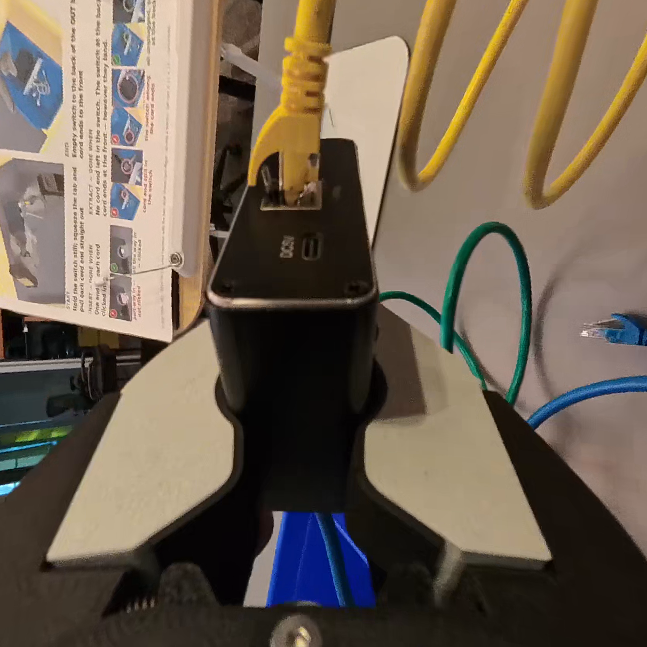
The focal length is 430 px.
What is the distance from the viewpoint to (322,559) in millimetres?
397

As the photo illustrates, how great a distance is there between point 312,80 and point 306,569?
41.7cm

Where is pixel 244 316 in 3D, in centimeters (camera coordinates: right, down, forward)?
(-1.2, -0.1, 6.6)

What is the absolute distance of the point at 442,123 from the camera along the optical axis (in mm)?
348

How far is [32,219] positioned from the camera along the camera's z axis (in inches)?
14.84

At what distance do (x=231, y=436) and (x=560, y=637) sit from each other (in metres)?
0.056

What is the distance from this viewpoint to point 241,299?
0.215 ft

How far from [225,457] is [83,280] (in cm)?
37.1

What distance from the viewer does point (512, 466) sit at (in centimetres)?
7.6

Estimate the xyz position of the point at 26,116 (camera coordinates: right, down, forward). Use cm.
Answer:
(-25.2, -17.3, 36.0)

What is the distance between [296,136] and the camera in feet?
0.280

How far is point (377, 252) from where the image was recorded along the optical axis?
1.351ft

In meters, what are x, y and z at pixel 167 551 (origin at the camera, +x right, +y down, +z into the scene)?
(-0.023, 0.034, 0.061)

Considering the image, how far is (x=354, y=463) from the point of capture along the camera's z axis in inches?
2.94

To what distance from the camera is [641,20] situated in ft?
0.789
